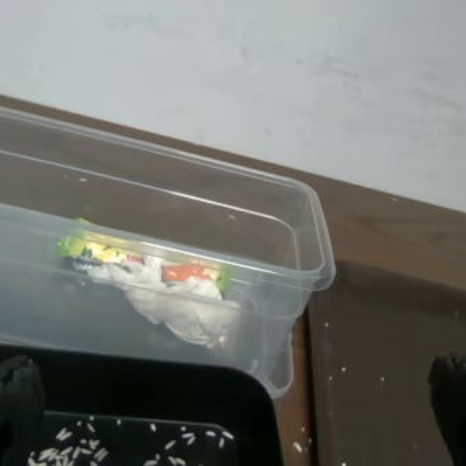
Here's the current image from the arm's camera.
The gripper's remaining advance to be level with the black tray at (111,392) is 10.7 centimetres.
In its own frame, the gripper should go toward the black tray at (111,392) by 6.7 centimetres to the left and 12.1 centimetres down.
